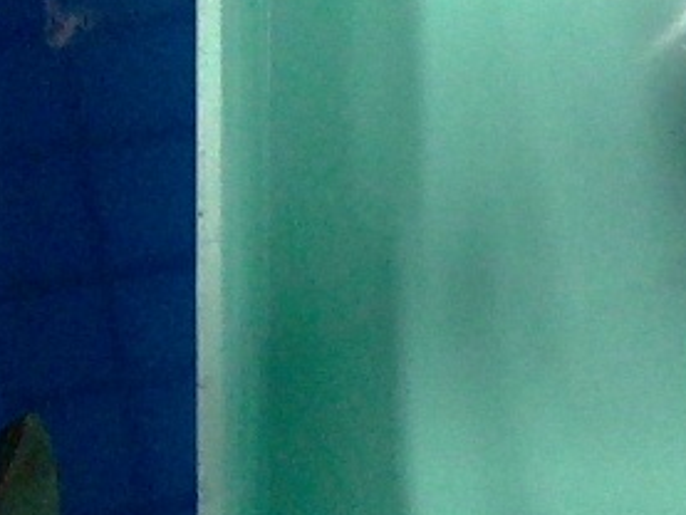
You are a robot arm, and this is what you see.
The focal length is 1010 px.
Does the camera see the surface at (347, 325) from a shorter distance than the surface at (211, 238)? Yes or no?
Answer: No.
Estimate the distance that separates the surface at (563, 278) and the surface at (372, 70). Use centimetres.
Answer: 7.4
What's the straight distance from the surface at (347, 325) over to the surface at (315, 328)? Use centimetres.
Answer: 0.8
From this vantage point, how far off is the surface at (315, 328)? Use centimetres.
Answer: 26.1
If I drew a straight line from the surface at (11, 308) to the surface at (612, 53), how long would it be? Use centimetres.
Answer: 16.9
